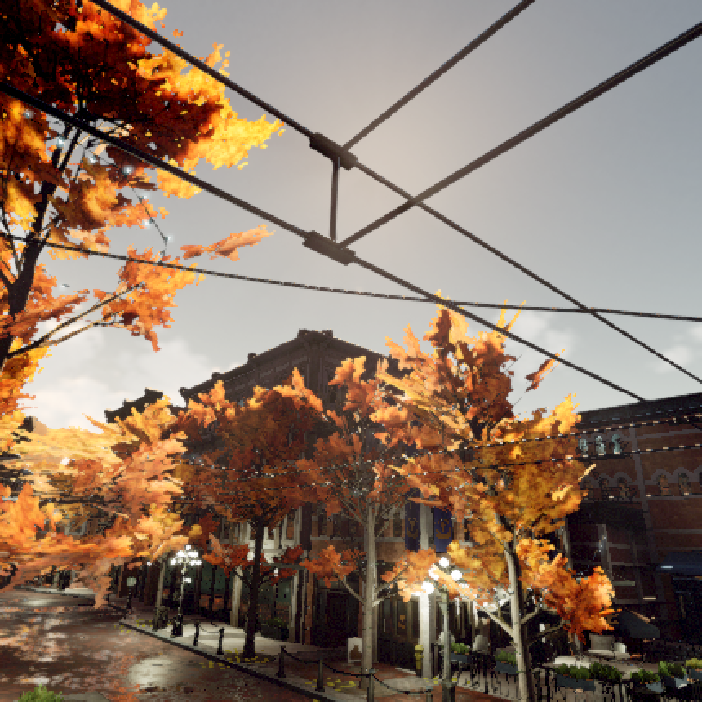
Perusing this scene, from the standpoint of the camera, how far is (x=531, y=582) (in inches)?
448

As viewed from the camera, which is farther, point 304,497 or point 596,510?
point 596,510

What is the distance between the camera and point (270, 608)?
79.9ft

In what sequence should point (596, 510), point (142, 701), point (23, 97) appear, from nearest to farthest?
1. point (23, 97)
2. point (142, 701)
3. point (596, 510)

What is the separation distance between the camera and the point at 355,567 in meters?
17.9

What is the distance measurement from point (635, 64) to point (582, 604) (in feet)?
39.7

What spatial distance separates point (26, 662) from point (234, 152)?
18.1 meters

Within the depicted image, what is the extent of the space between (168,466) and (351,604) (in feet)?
59.6

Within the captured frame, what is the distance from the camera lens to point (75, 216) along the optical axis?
5090mm

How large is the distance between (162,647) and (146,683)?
19.6ft

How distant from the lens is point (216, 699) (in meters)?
14.0

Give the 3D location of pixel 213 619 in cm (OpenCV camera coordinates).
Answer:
(-761, 1459, 2810)

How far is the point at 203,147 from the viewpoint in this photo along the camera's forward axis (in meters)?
5.78

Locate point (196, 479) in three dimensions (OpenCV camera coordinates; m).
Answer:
(-8.14, 6.68, 26.82)

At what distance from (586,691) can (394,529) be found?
8.10 meters

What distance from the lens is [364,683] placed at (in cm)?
1549

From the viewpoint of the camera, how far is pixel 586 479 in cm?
3223

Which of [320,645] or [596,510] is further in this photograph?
[596,510]

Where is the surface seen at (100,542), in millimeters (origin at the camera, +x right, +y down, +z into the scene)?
(-2253, 1713, 4547)

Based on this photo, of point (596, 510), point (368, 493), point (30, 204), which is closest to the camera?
point (30, 204)

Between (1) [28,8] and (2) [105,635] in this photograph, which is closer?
(1) [28,8]

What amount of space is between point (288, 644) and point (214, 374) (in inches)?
686

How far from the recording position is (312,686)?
50.0 feet
